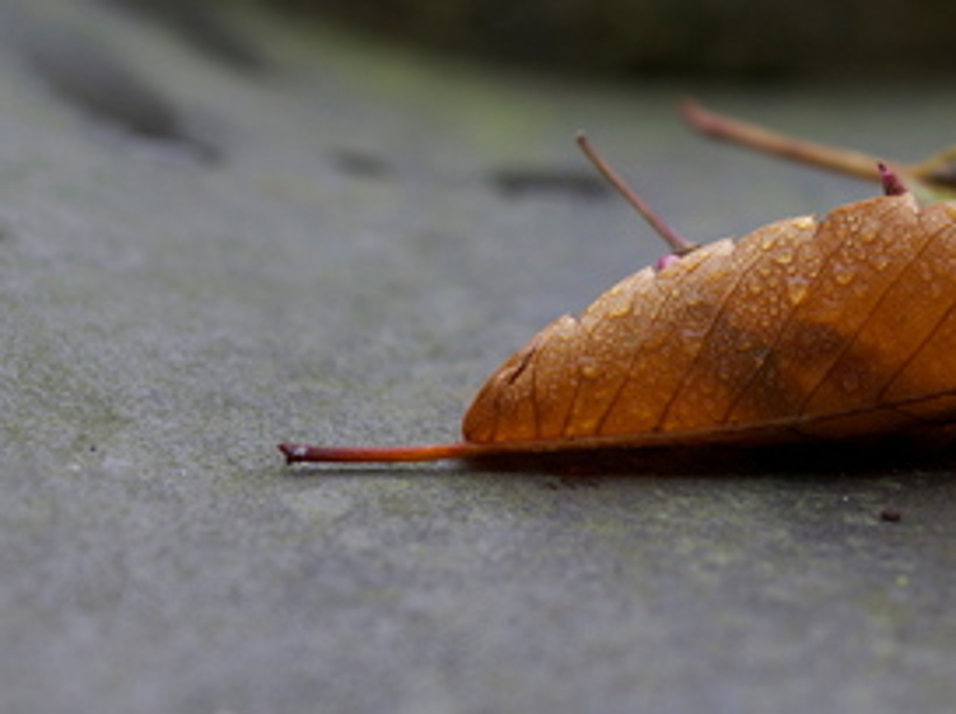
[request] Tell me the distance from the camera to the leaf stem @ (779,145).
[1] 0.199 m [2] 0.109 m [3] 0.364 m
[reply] [1] 0.199 m
